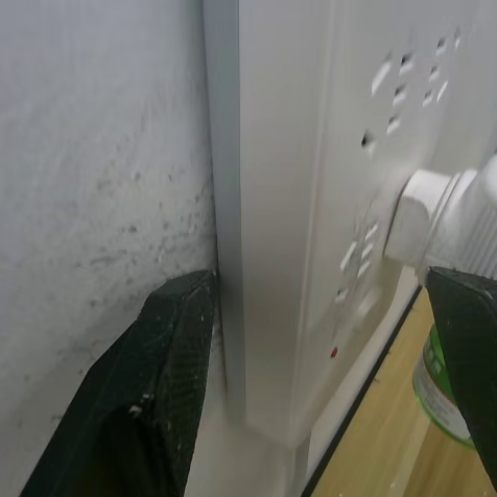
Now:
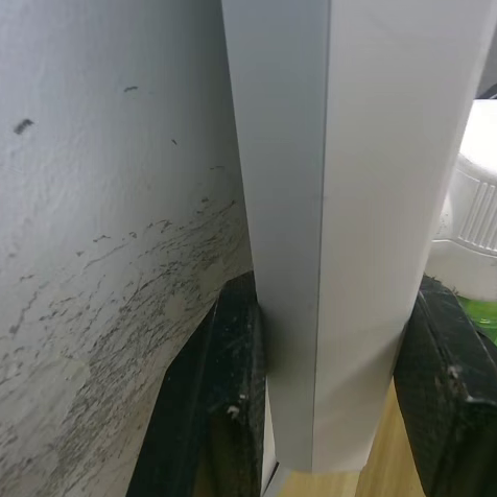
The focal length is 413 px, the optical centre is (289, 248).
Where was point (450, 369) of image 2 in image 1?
on the gripper
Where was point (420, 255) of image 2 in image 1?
moved
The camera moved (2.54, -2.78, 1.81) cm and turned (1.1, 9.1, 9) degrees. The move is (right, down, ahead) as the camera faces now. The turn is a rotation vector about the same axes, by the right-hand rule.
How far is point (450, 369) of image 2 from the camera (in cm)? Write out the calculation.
Same point in image 1: it moves with the camera, so can't triangulate
Depth by eye ≈ 6.1 cm
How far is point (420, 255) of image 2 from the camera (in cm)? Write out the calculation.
Same point in image 1: it moved, so can't triangulate
Depth by eye ≈ 6.4 cm
